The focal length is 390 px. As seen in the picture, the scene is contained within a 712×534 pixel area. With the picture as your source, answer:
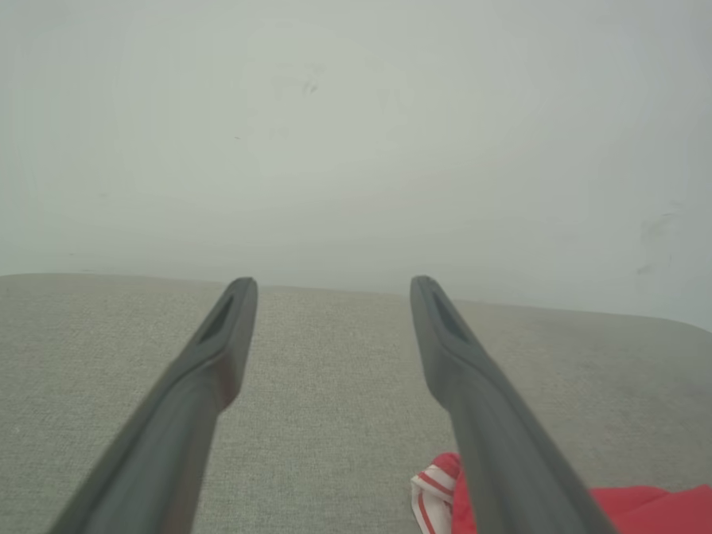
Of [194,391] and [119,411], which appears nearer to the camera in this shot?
[194,391]

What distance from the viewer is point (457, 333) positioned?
0.085 m

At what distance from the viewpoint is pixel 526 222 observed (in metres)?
0.752

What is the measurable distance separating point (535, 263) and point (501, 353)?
0.420m

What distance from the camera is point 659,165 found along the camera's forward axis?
2.436 ft

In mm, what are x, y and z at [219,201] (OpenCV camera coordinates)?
(-231, -112, 655)

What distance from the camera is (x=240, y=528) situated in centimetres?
22.3

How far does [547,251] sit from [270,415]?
67.6 centimetres

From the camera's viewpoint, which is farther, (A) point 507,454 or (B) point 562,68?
(B) point 562,68

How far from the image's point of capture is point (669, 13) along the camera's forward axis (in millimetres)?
635

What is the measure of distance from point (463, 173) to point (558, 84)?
213mm

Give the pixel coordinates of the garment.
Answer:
(668, 529)

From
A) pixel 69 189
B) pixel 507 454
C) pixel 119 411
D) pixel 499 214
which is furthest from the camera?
pixel 499 214

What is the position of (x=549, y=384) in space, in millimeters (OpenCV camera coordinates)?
(194, 118, 395)

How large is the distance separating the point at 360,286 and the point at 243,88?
396 mm

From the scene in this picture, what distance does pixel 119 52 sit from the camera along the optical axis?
1.794 feet

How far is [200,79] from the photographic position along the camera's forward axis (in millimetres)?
576

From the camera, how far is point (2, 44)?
51.9 cm
